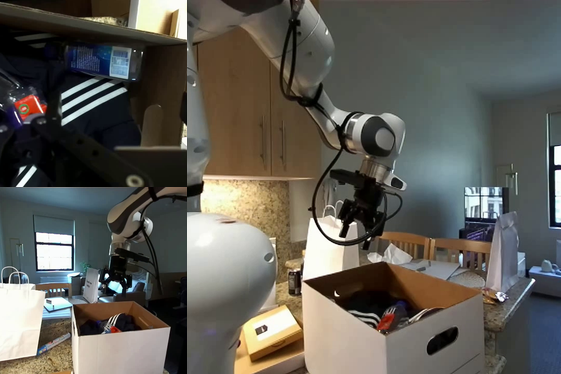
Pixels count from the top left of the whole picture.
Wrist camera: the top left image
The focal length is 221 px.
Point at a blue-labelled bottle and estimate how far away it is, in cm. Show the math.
Location: (99, 60)
Edge pixels: (47, 56), (141, 63)
Size in the image = √((141 - 47)² + (63 - 56)²) = 94 px
Actual size ≈ 17.1 cm
Distance from the camera = focal length × actual size / size in the image = 221 × 17.1 / 94 = 40.2 cm
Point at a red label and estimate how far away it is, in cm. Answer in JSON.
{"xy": [30, 105], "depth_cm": 35.5}
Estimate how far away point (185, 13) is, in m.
0.556
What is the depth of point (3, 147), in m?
0.094
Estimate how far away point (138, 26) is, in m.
0.557
